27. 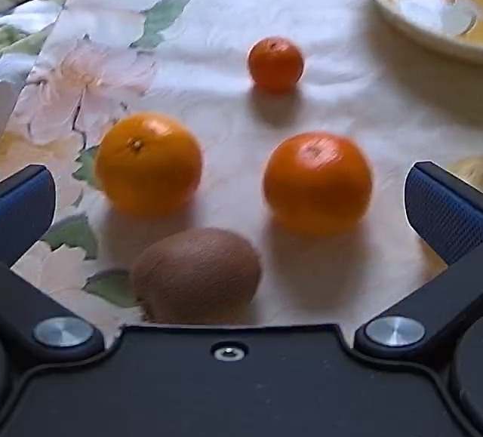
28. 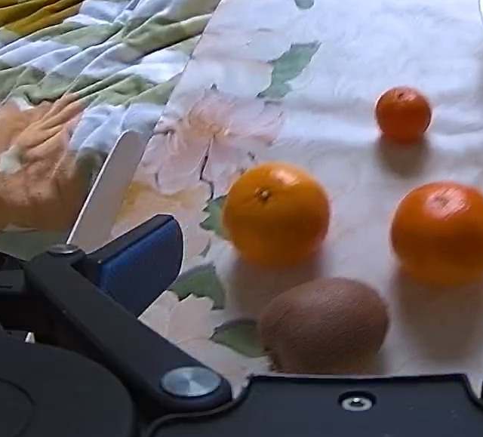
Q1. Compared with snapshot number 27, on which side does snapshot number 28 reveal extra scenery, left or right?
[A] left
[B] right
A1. [A]

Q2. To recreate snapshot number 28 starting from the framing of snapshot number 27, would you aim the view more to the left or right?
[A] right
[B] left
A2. [B]

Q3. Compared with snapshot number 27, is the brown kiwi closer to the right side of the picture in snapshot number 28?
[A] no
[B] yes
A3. [B]

